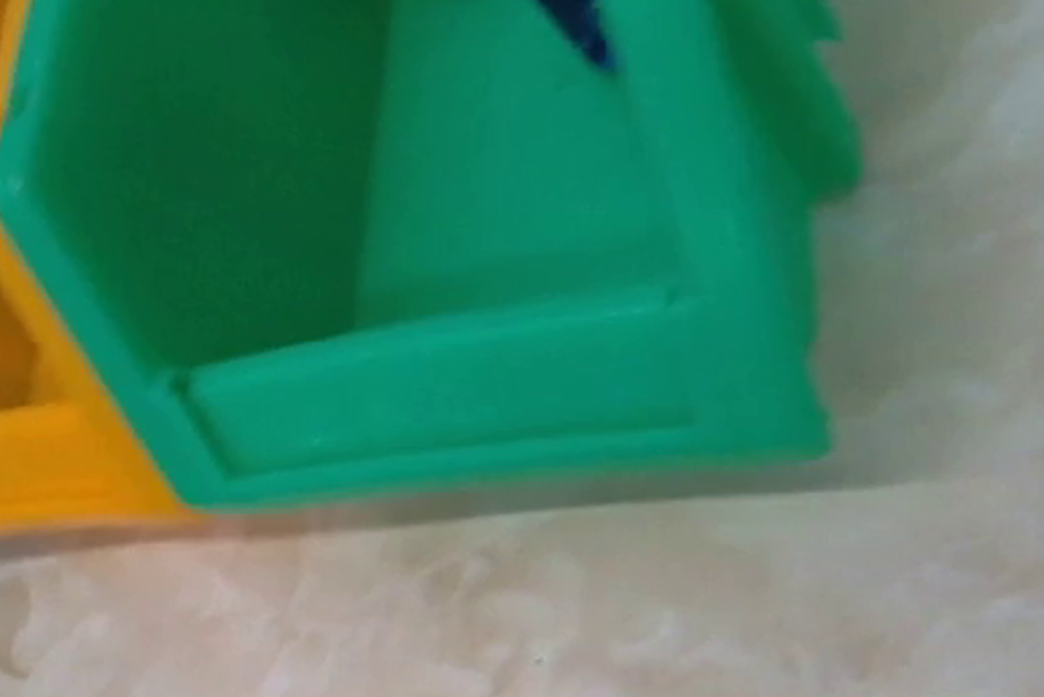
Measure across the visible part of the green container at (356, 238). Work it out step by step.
Real span ≈ 13.4 cm
Edge pixels: (1, 145), (854, 145)
Span in the image = 854 - 1 = 853 px
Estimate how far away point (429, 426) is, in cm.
16.4
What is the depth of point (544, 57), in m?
0.219
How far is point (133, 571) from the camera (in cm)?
25.3
